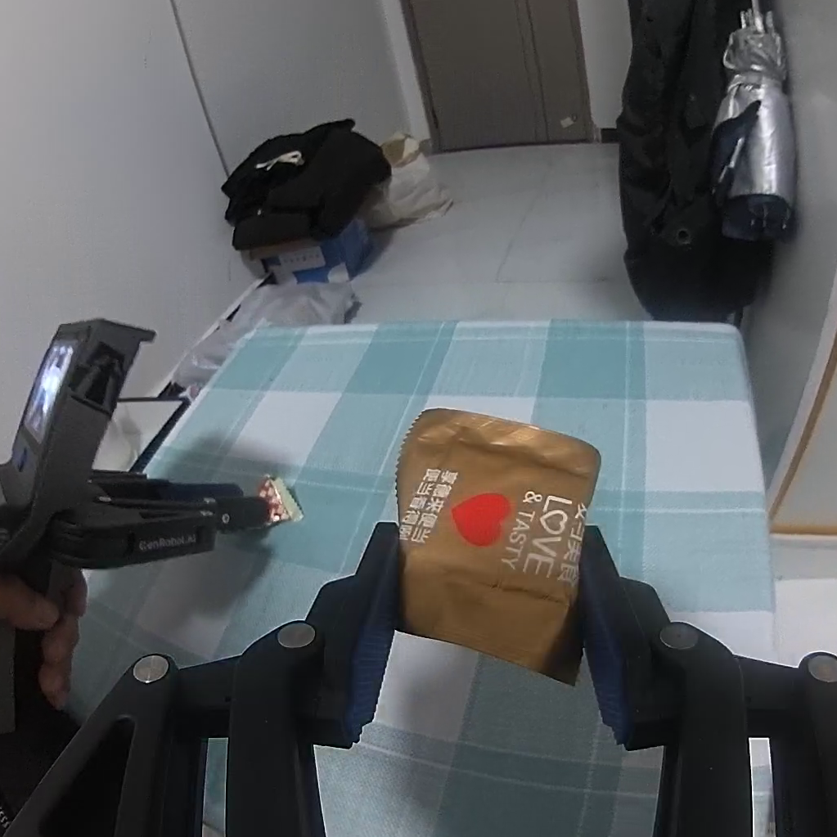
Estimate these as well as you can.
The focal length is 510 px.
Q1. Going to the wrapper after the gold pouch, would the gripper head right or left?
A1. Left

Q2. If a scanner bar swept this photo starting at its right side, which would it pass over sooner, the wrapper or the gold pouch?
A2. The gold pouch

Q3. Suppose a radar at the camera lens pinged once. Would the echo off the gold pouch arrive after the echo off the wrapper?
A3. No

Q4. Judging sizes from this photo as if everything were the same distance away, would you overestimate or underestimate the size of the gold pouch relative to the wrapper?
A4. Overestimate

